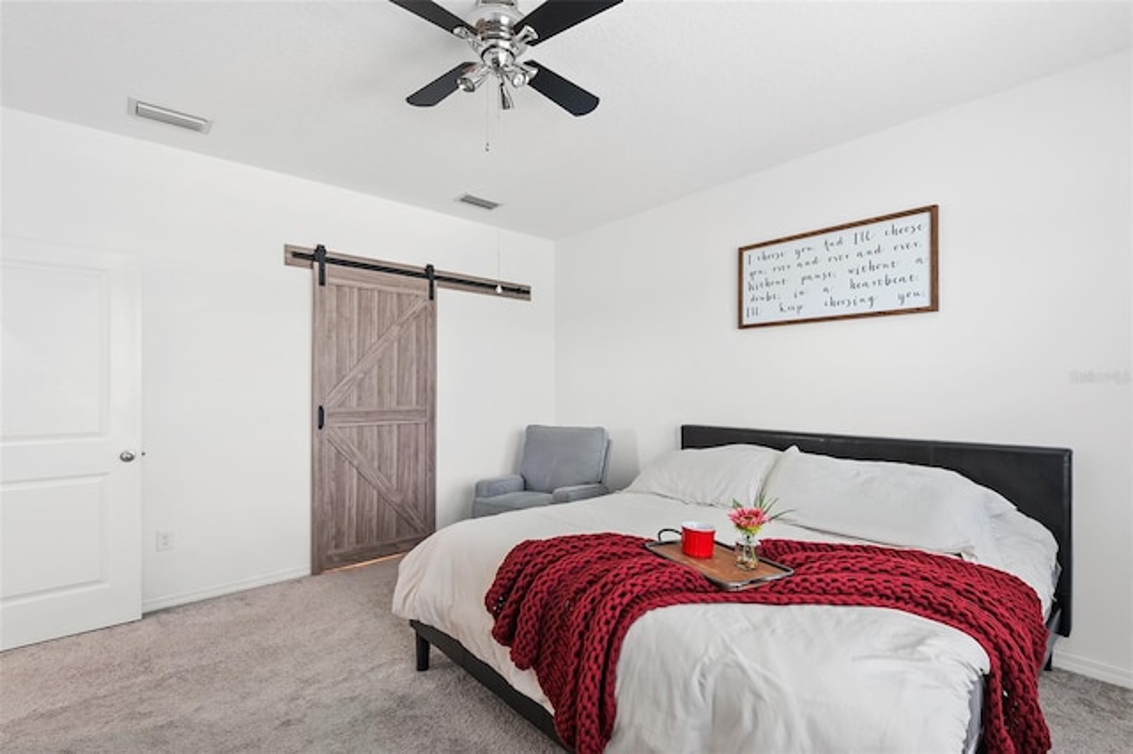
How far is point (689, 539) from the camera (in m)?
1.928
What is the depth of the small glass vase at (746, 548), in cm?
184.1
